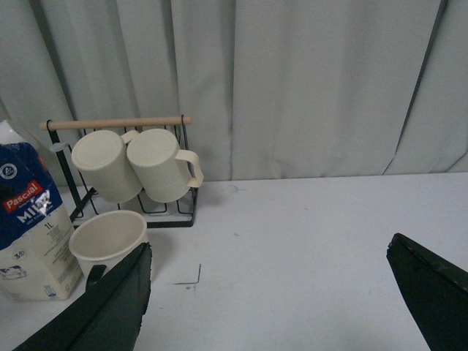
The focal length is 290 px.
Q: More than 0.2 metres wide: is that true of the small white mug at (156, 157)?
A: no
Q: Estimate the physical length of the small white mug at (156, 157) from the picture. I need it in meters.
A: 0.115 metres
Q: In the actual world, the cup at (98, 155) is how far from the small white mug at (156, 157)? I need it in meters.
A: 0.084 metres
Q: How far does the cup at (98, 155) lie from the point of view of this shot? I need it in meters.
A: 0.411 metres
